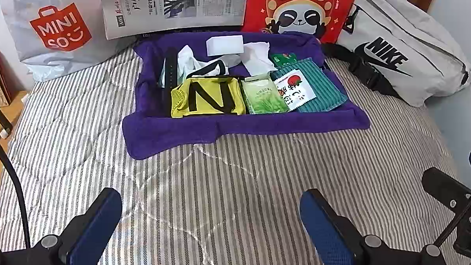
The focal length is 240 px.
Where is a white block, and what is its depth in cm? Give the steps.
Pixel: (225, 45)
Edges: (206, 47), (243, 43)
Apparent span = √((243 - 206)² + (47 - 43)²) = 37 px
Actual span ≈ 5.9 cm
Depth = focal length × actual span / apparent span = 240 × 5.9 / 37 = 38.3 cm
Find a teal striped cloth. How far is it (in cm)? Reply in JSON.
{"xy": [325, 92], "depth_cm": 36.7}
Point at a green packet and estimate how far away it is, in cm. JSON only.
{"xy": [264, 98], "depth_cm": 35.2}
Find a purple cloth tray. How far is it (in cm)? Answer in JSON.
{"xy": [176, 129], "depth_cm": 31.5}
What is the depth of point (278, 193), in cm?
29.7
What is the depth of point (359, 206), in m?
0.28
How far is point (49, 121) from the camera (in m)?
0.34
